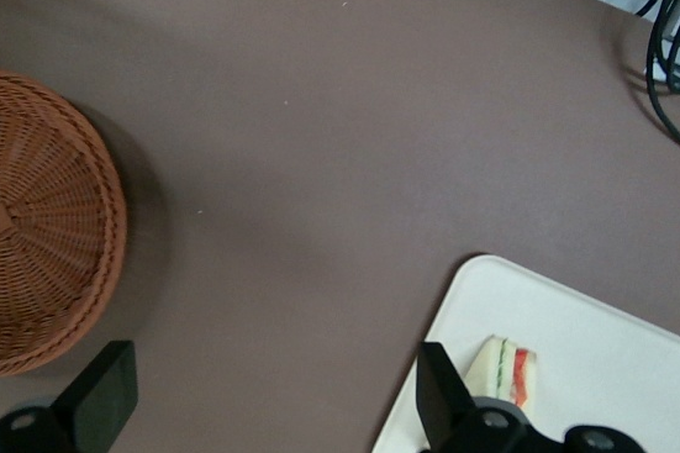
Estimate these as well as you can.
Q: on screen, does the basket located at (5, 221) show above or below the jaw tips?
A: above
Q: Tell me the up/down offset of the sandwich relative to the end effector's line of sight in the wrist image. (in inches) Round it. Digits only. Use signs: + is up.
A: -7
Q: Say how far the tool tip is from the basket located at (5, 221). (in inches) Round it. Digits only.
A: 17
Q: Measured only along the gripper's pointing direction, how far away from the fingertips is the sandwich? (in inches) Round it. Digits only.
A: 11
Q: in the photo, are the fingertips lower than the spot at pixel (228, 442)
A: no
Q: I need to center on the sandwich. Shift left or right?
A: right
